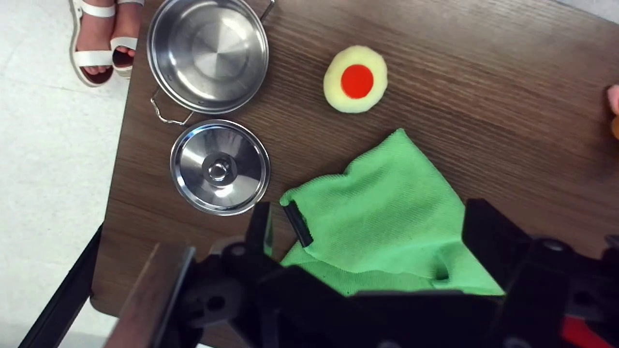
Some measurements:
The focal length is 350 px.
Operator: Which vertical edge of the frame is the closest one to the steel pot at (207, 53), left or right?
Options: left | right
Robot: left
Operator: Does dragging the steel pot at (207, 53) leftward take it away from the middle of the image?
Options: no | yes
Robot: yes
